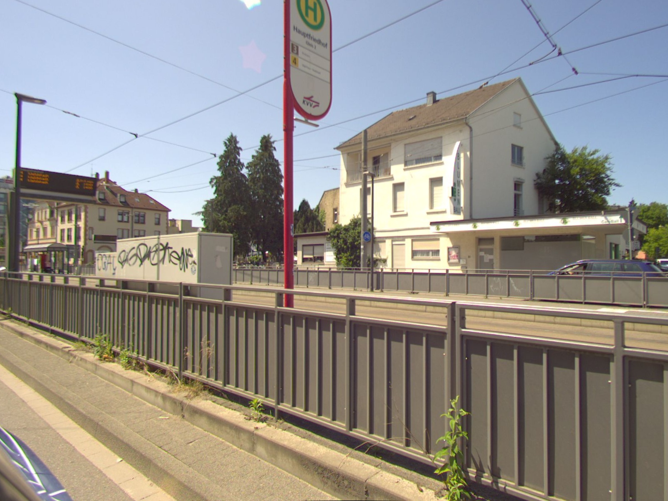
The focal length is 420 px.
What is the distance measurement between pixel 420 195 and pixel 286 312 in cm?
1801

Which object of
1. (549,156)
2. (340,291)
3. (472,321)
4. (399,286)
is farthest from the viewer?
(549,156)

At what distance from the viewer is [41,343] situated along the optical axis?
641 cm

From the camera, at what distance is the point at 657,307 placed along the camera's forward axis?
10440 mm

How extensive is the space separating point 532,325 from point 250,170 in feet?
152

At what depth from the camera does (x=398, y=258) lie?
95.0ft

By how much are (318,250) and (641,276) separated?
24.7m

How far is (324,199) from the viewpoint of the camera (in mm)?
64903

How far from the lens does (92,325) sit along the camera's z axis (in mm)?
5704

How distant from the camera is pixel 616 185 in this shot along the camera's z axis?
28.2 metres

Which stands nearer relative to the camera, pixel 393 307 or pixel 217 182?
pixel 393 307

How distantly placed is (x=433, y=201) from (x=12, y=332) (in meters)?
23.6

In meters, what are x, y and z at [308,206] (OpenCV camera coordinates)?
(-3.11, -5.30, 51.09)

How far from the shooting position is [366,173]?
1618 cm

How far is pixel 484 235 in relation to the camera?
2468 centimetres

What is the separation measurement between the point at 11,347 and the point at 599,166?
1328 inches

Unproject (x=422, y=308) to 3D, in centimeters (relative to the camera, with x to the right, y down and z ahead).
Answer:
(254, 162, 1184)

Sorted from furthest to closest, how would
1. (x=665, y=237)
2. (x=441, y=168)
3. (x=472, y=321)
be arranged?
(x=665, y=237)
(x=441, y=168)
(x=472, y=321)

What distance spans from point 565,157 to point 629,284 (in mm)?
21886

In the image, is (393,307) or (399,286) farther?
(399,286)

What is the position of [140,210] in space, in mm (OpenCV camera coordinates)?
(-36352, -7377, 80169)

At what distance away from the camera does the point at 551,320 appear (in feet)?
31.0

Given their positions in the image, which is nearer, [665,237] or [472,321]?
[472,321]
